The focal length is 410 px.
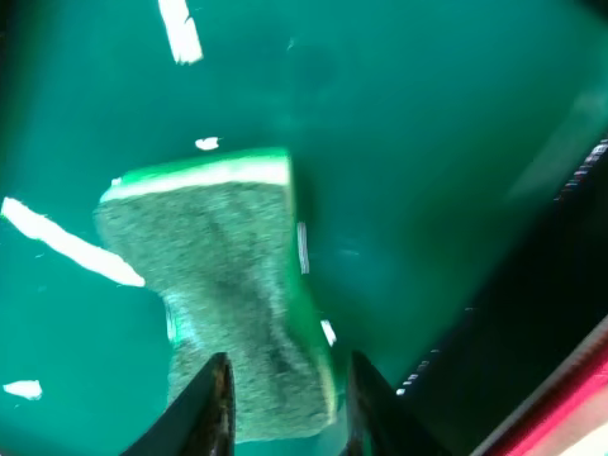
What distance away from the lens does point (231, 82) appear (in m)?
0.123

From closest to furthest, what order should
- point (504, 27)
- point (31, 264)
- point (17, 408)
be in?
1. point (504, 27)
2. point (31, 264)
3. point (17, 408)

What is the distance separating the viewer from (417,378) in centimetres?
15.5

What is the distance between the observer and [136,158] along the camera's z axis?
0.131 m

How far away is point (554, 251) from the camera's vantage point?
0.126 metres

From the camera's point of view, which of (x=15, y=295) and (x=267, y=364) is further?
(x=15, y=295)

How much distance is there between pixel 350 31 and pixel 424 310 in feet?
0.313

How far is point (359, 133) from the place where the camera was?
0.127 metres

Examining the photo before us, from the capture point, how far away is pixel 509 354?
0.123 metres

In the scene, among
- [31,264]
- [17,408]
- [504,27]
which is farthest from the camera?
[17,408]

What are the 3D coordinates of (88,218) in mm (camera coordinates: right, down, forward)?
(-74, -3, 138)

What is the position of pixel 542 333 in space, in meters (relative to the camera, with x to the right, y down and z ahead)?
(0.067, 0.030, 0.116)

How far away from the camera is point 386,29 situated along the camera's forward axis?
11.7 centimetres

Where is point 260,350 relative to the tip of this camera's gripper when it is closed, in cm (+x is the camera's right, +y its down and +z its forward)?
(-0.9, 0.3, 2.8)

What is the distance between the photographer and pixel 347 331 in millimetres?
151

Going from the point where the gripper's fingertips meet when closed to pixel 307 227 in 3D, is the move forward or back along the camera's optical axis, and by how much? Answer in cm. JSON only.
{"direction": "forward", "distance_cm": 4.2}

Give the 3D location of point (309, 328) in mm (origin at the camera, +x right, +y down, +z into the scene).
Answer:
(2, 32, 129)

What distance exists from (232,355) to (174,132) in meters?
0.071

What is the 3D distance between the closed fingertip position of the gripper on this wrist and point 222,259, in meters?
0.036

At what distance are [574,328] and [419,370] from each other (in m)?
0.060

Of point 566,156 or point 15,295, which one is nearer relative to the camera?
point 566,156

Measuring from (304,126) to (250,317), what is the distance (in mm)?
60

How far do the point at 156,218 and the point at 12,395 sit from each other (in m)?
0.125

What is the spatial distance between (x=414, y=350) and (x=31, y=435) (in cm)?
16.6

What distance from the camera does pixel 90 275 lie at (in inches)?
5.73

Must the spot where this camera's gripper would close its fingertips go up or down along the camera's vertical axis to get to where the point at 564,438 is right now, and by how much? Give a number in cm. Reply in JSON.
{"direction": "down", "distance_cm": 3.9}

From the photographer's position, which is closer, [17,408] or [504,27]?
[504,27]
